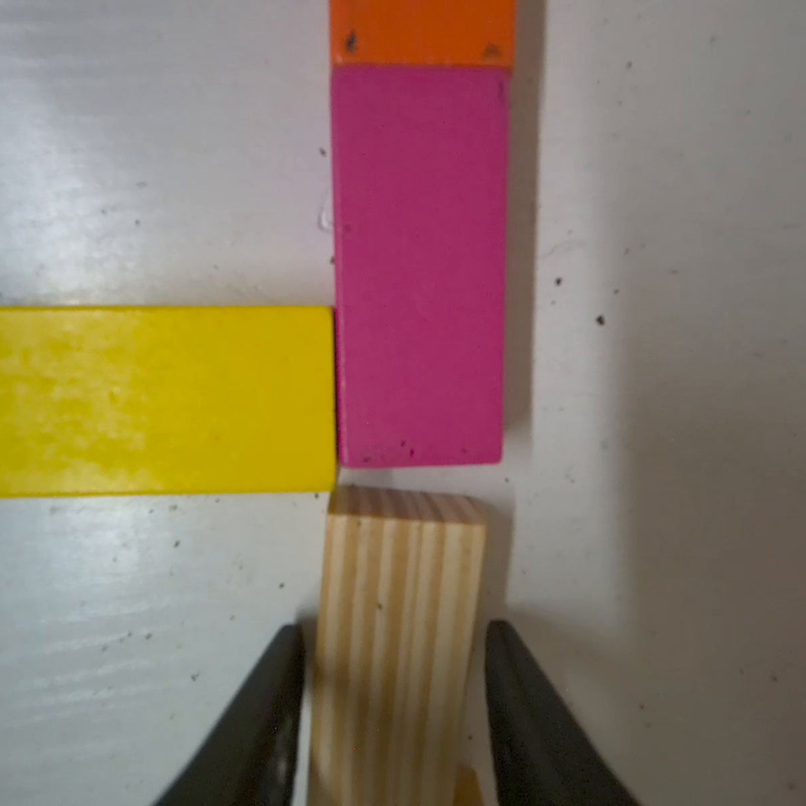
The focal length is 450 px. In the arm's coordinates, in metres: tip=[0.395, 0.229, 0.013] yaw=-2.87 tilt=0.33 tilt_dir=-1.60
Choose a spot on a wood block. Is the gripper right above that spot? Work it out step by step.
Wood block: pixel (399, 559)
Spot straight below the gripper: (392, 652)
Offset right in the picture ≈ 0.001 m
Offset up in the picture ≈ 0.023 m
Picture right, in the arm's axes = (cos(yaw), sin(yaw)) = (cos(-2.87), sin(-2.87)) = (-0.963, -0.268)
Picture up, in the arm's axes = (-sin(yaw), cos(yaw)) = (0.268, -0.963)
Move = offset right · picture right + offset up · picture up = 0.001 · (-0.963, -0.268) + 0.023 · (0.268, -0.963) = (0.005, -0.022) m
Target = tip + move = (0.395, 0.229) + (0.005, -0.022) = (0.400, 0.207) m
Distance to move = √(0.005² + (-0.022)²) = 0.023 m
Lined up (within 0.02 m)? 0.023 ≥ 0.02, so no
